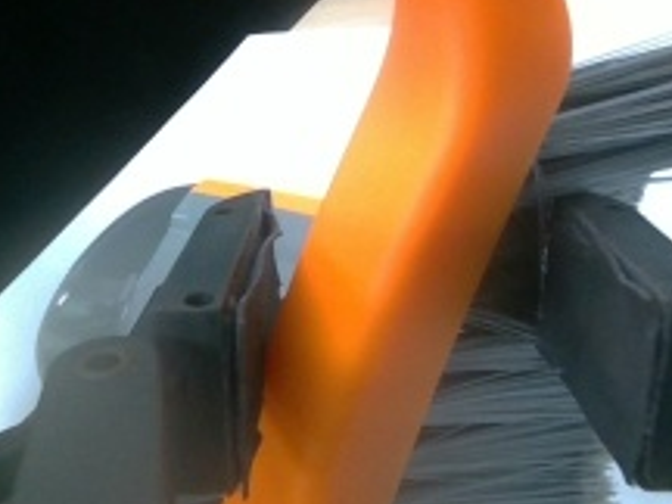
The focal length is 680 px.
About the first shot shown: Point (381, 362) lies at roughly 3.3 inches from the camera.
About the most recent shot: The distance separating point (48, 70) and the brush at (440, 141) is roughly 37.2 inches.
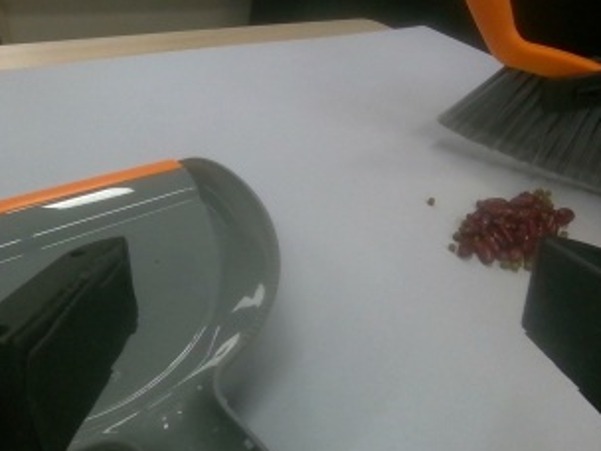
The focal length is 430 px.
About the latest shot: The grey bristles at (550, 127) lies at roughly 12.5 inches from the camera.
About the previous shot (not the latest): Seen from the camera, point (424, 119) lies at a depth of 3.1 inches.
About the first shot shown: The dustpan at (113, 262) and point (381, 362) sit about 12.3 inches from each other.
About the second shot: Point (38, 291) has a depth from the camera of 2.6 inches.
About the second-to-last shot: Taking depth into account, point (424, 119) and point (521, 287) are 1.2 inches apart.
